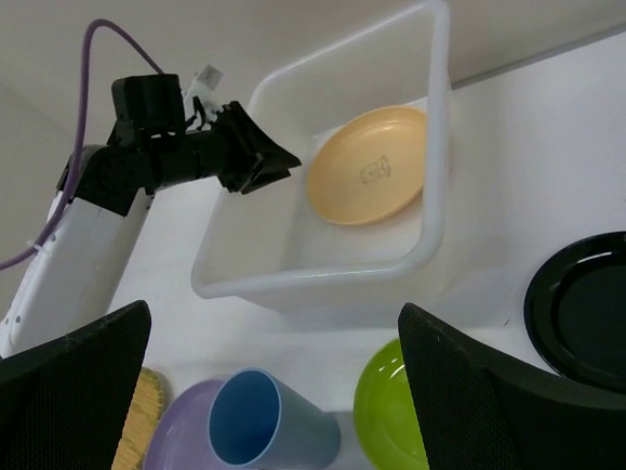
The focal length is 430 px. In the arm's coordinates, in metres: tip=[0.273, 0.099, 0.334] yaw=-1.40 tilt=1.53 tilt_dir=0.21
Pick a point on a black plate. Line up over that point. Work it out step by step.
Black plate: at (576, 292)
Where the gripper would land: (505, 465)
Gap right in the picture ≈ 0.101 m
Gap up in the picture ≈ 0.133 m
Picture right, in the arm's axes = (cos(yaw), sin(yaw)) = (cos(-1.40), sin(-1.40)) = (0.170, -0.985)
Picture up, in the arm's axes = (-sin(yaw), cos(yaw)) = (0.985, 0.170)
Move = gap right · picture right + gap up · picture up = 0.101 · (0.170, -0.985) + 0.133 · (0.985, 0.170) = (0.148, -0.077) m
New position = tip + move = (0.273, 0.099) + (0.148, -0.077) = (0.421, 0.022) m
Distance to move = √(0.148² + (-0.077)²) = 0.167 m
Lined up to begin with (within 0.02 m)? 0.167 ≥ 0.02, so no
